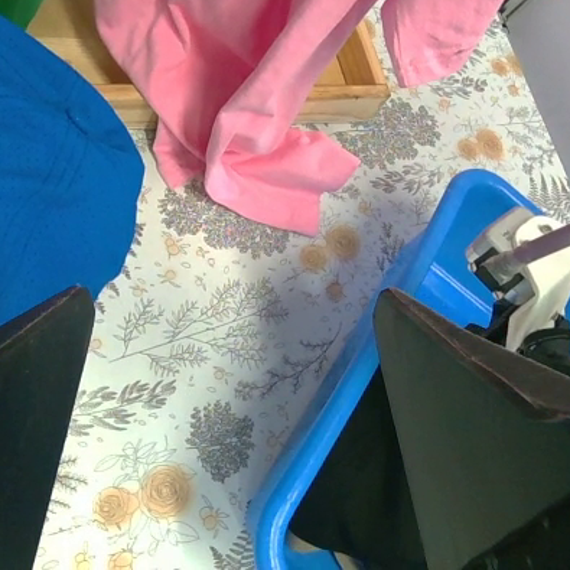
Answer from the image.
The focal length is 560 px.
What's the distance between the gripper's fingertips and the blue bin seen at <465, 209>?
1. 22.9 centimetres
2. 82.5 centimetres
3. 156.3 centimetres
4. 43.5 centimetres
4
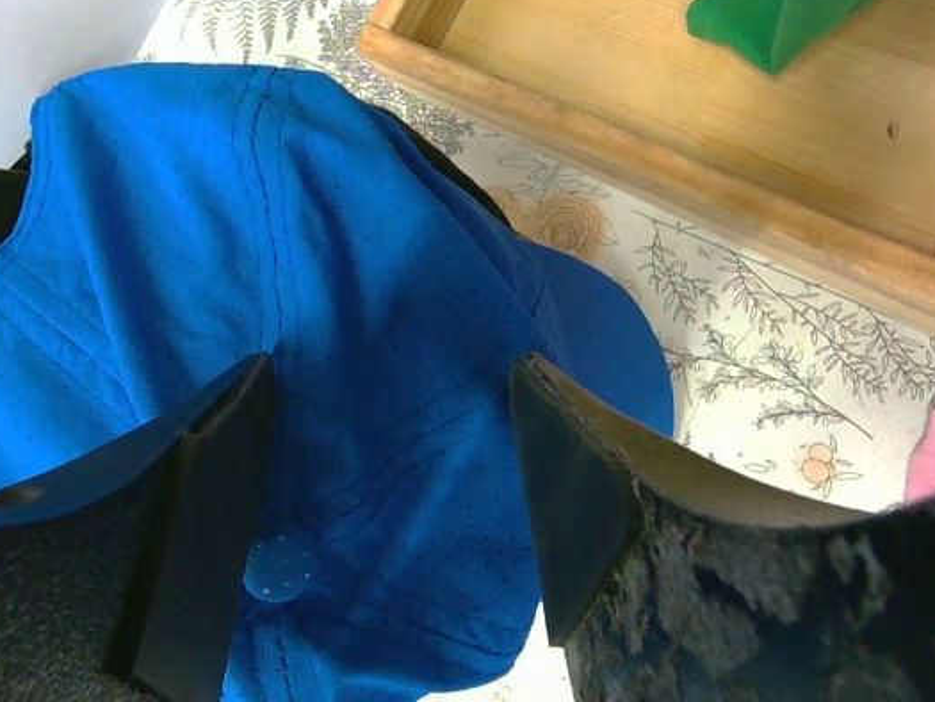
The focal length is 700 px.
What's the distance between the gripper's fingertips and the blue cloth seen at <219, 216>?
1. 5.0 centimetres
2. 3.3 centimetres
1
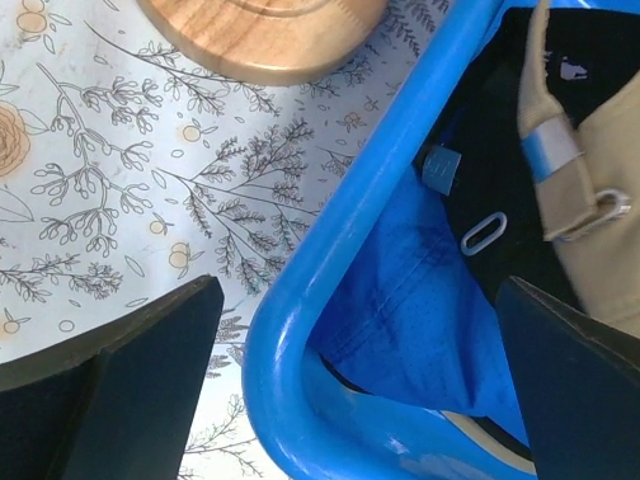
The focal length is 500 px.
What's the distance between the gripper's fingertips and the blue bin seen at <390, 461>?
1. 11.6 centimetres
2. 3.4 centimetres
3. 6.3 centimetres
3
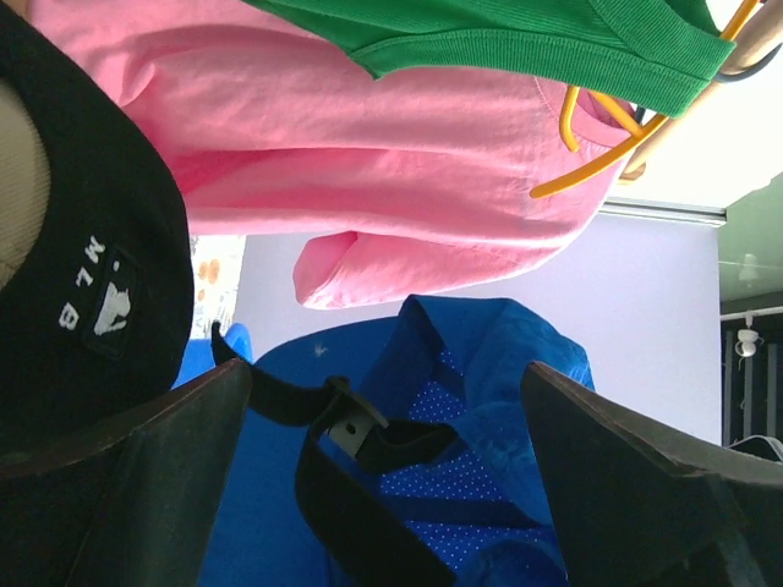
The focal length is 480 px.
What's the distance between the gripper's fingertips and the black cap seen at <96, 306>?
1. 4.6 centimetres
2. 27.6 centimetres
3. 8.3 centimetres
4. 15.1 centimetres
3
